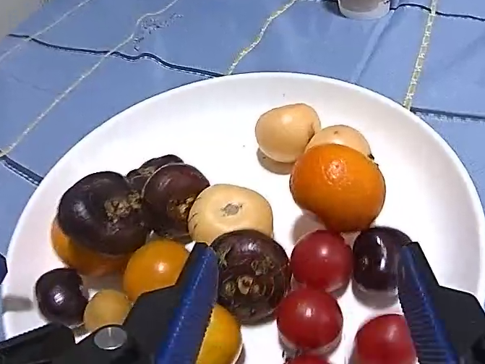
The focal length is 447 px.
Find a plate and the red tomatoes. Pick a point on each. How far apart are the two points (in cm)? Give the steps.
Plate: at (177, 126), depth ≈ 29.6 cm
Red tomatoes: at (308, 317), depth ≈ 17.5 cm
Offset in the image plane ≈ 12.3 cm
Depth offset = 29.6 − 17.5 = 12.1 cm
Total distance = √(offset in the image plane² + depth offset²) = √(12.3² + 12.1²) = 17.3 cm
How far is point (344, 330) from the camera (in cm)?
19.6
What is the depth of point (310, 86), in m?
0.296
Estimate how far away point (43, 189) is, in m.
0.239
